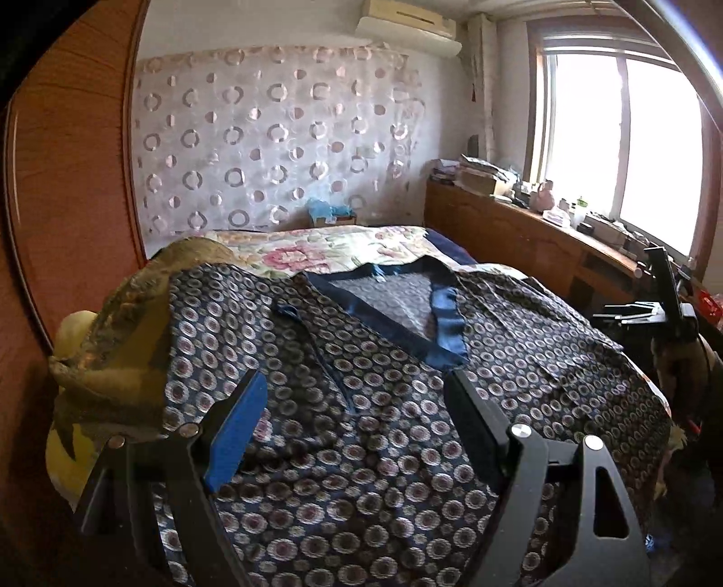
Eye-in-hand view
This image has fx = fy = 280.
cluttered wooden counter position in the image = (520, 221)
